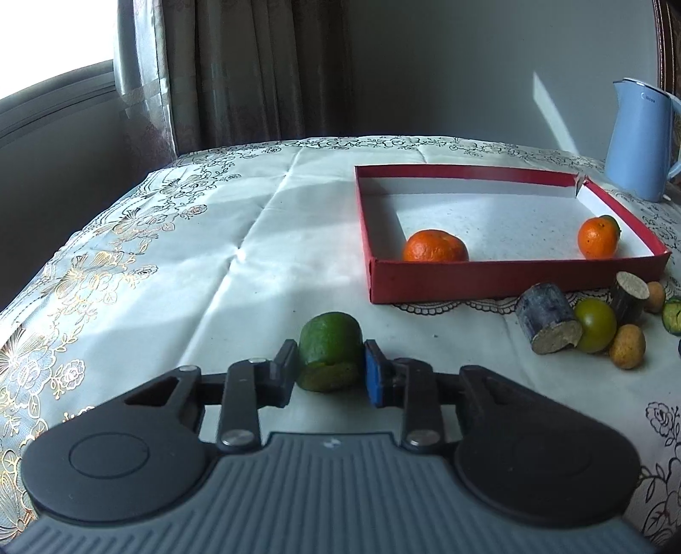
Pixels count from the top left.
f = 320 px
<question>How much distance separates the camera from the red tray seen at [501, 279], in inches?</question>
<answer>7.3 inches</answer>
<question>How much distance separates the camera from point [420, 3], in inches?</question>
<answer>33.0 inches</answer>
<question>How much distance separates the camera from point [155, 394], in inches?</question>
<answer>3.1 inches</answer>
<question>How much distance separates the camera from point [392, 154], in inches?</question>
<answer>18.5 inches</answer>
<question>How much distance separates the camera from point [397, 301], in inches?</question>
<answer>8.0 inches</answer>
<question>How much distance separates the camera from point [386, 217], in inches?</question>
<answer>11.8 inches</answer>
